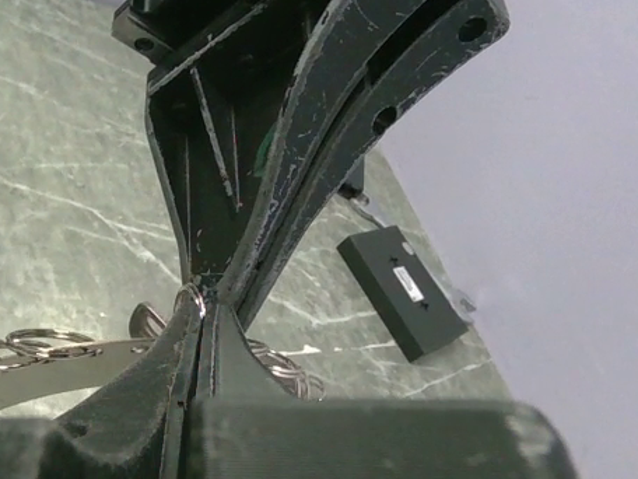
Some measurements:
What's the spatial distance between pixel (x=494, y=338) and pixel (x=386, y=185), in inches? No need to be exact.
roughly 10 inches
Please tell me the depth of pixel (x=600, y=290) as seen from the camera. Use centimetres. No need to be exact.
roughly 72 centimetres
